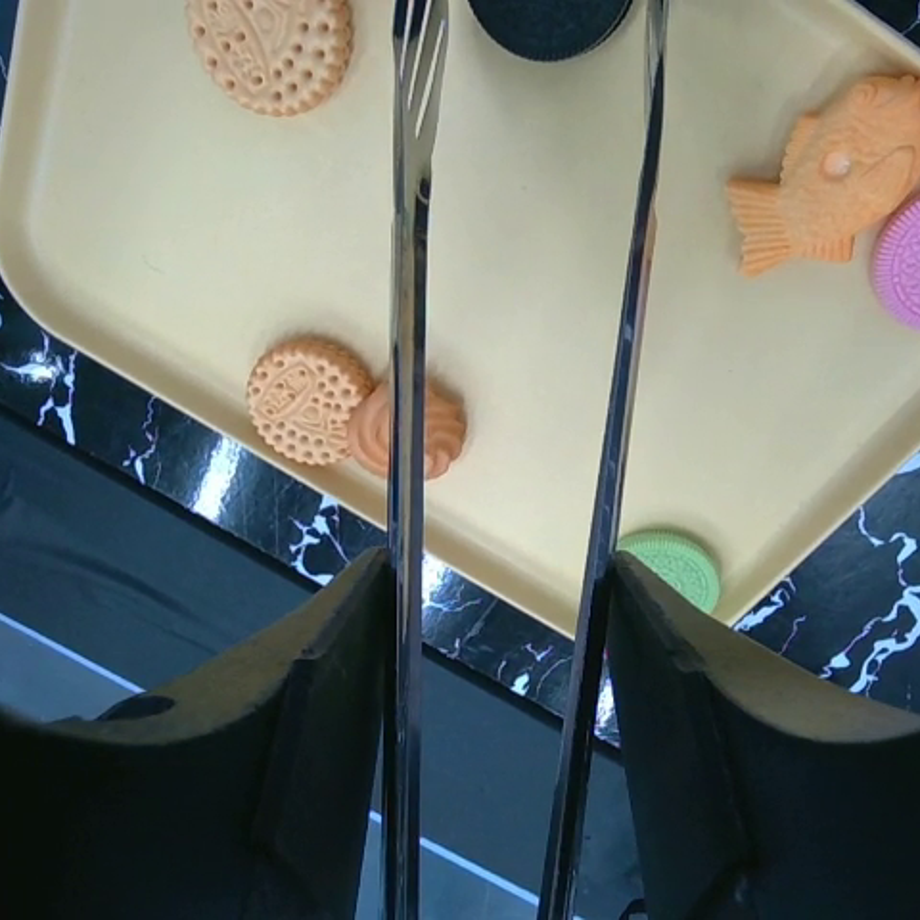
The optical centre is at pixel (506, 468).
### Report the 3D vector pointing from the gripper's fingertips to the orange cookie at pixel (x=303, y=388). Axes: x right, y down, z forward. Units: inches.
-2.8, -1.9, 4.7

